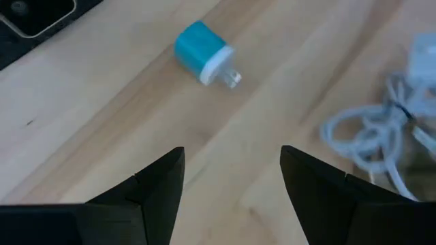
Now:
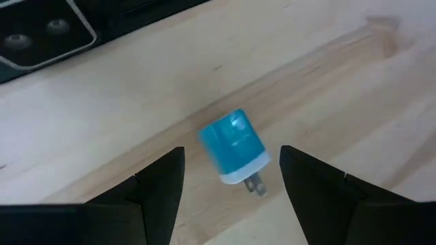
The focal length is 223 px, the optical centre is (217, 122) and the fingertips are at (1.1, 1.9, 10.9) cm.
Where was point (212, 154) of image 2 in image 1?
[187, 65]
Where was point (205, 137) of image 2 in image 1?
[178, 53]
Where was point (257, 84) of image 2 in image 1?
[211, 13]
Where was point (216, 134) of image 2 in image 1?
[184, 44]
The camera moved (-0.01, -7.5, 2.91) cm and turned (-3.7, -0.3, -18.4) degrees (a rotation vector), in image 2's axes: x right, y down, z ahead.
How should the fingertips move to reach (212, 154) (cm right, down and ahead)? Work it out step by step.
In image 1: (187, 65)
Lens distortion: small
With the camera's turn undone = (187, 65) rotated by (3.7, 0.3, 18.4) degrees = (210, 43)
Parallax in y = 43 - 154 = -111 px
Pixels from centre = 43 - 122 = -79 px
Depth = (focal length * move down - pixels from centre * move ahead) / parallax = (223 * (-7.5) - (-79) * 2.91) / (-111) = (-1672.5 - (-229.89)) / (-111) = -1442.61 / (-111) = 13.0 cm
Right of the camera = (x - centre x) * depth / focal length = (212 - 217) * 13.0 / 223 = -0.3 cm
Down from the camera = (y - centre y) * depth / focal length = (154 - 122) * 13.0 / 223 = 1.9 cm
Offset = (right, down, depth) - fingertips = (-0.3, 1.9, 13.0) - (1.1, 1.9, 10.9) = (-1.4, 0.0, 2.1) cm
Is that point where the fingertips would close? no
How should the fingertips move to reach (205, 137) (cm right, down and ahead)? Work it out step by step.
In image 1: (178, 53)
Lens distortion: small
With the camera's turn undone = (178, 53) rotated by (3.7, 0.3, 18.4) degrees = (205, 28)
Parallax in y = 28 - 137 = -109 px
Pixels from centre = 28 - 122 = -94 px
Depth = (focal length * move down - pixels from centre * move ahead) / parallax = (223 * (-7.5) - (-94) * 2.91) / (-109) = (-1672.5 - (-273.54)) / (-109) = -1398.96 / (-109) = 12.8 cm
Right of the camera = (x - centre x) * depth / focal length = (205 - 217) * 12.8 / 223 = -0.7 cm
Down from the camera = (y - centre y) * depth / focal length = (137 - 122) * 12.8 / 223 = 0.9 cm
Offset = (right, down, depth) - fingertips = (-0.7, 0.9, 12.8) - (1.1, 1.9, 10.9) = (-1.8, -1.0, 1.9) cm
Is that point where the fingertips would close? no
